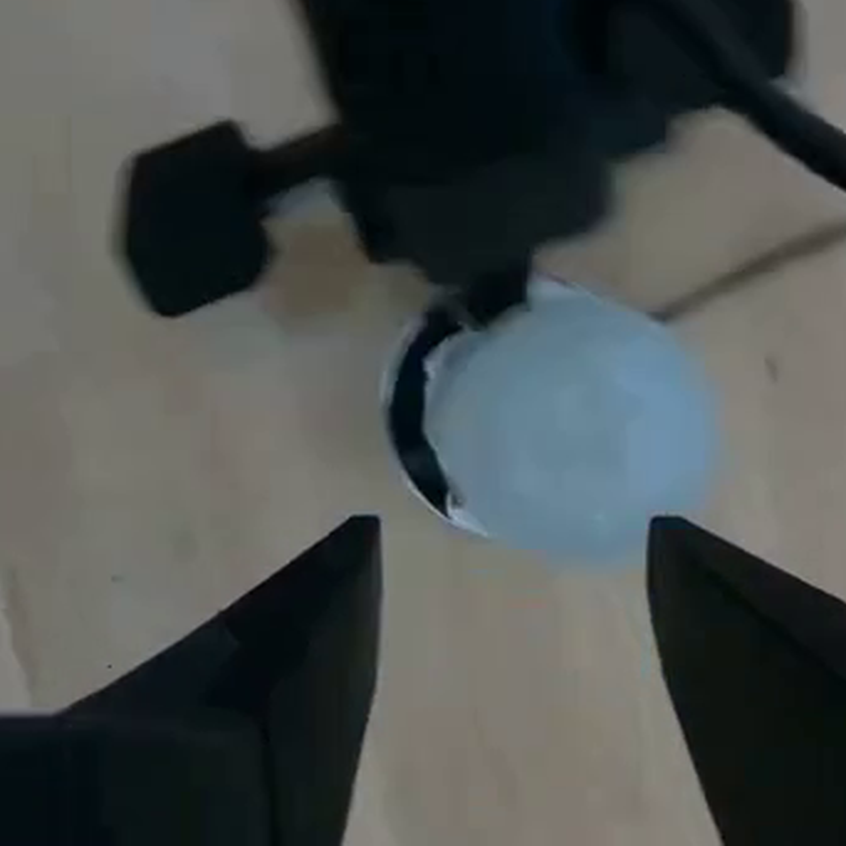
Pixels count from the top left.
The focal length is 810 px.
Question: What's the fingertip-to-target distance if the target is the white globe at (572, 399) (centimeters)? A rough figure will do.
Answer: 7 centimeters

